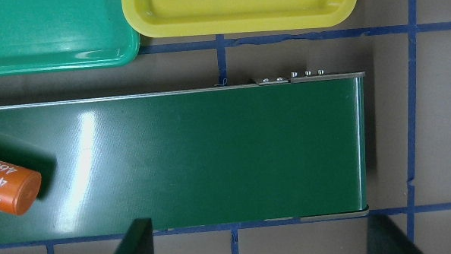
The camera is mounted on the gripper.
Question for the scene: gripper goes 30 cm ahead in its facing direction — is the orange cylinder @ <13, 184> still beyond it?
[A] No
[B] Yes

A

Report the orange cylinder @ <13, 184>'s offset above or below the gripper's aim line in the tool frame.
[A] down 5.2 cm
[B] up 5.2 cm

A

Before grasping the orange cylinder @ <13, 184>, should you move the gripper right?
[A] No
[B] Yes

A

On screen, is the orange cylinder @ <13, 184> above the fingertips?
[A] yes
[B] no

A

